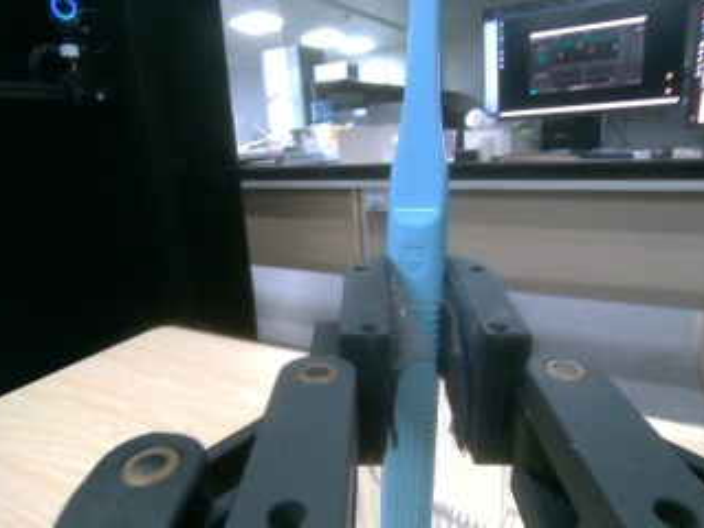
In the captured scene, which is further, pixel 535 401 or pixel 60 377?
pixel 60 377

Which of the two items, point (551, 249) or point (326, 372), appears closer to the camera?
point (326, 372)

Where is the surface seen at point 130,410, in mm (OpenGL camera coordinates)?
(-215, -143, -474)

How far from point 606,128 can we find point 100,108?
5.226 ft

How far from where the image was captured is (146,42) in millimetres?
1260

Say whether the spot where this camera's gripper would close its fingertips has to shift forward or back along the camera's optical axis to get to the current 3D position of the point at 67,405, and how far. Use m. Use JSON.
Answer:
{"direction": "forward", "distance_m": 0.379}

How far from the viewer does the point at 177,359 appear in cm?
57.1

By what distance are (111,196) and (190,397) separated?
1052 millimetres

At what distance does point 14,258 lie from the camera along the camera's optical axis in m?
1.182

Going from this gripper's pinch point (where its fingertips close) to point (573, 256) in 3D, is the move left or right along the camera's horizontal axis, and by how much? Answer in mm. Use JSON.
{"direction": "right", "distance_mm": 636}

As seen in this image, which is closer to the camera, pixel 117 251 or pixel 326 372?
pixel 326 372

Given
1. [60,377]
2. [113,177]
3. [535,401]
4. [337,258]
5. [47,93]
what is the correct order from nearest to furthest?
1. [535,401]
2. [60,377]
3. [47,93]
4. [113,177]
5. [337,258]

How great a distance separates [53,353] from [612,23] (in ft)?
6.248

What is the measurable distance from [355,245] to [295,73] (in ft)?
7.716

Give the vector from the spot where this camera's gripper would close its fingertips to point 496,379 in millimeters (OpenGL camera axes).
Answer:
(9, -11, 40)

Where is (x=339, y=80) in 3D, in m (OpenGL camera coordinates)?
(-0.083, 1.345, -3.502)

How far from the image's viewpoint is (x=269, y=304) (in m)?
2.446

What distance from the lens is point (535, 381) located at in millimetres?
66

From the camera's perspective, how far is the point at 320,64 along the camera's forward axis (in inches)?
139.32

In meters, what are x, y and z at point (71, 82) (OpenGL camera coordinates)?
(-0.700, 0.455, -1.218)

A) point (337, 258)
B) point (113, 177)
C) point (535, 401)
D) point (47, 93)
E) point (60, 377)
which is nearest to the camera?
point (535, 401)

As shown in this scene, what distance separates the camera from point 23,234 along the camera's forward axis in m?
1.194

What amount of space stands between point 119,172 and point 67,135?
6.14 inches

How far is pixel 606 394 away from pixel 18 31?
1491 mm

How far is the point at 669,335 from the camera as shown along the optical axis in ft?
6.088

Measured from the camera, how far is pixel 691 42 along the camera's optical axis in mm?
1397

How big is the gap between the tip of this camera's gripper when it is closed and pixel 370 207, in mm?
1456
